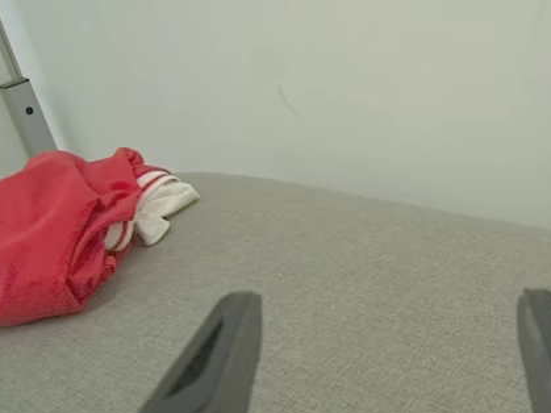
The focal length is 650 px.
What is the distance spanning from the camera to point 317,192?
51.2 cm

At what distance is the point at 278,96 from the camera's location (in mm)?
725

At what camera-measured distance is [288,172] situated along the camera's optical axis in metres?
0.764

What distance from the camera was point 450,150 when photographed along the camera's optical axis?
597 millimetres

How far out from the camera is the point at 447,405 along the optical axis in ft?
0.860

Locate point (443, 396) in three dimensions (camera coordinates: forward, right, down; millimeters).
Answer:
(267, 72, 82)

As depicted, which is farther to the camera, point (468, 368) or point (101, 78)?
point (101, 78)

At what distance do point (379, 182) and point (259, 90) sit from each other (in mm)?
174

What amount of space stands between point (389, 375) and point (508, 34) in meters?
0.344

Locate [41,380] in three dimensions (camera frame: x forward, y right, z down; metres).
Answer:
(0.352, -0.117, 0.089)

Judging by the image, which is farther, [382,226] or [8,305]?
[382,226]

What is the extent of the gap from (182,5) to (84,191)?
0.398 meters

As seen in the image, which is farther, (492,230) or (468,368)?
(492,230)

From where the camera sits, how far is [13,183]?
437mm

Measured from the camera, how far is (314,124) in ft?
2.313

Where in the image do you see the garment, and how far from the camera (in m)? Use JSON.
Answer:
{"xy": [23, 240], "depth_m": 0.397}

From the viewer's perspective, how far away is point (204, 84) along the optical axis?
80.1 cm

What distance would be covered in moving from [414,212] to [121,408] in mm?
231
